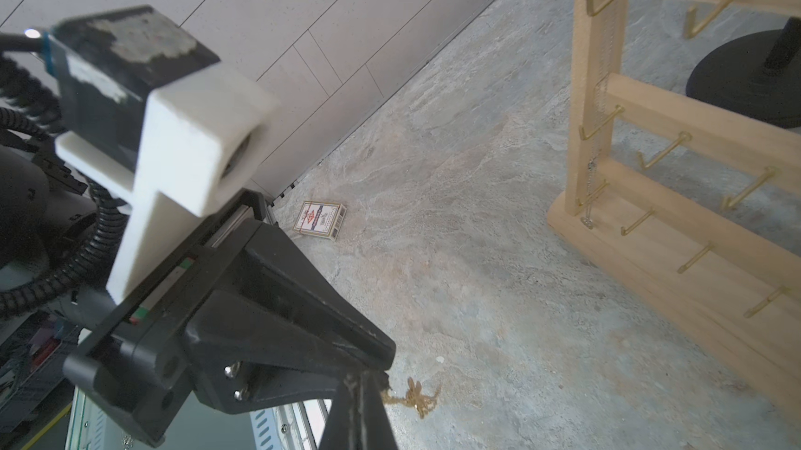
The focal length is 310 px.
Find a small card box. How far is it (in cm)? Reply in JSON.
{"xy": [319, 220], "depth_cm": 55.8}
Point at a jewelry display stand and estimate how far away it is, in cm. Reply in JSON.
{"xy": [694, 130], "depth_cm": 18.4}
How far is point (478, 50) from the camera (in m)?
0.571
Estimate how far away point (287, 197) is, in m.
0.661
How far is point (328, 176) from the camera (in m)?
0.624
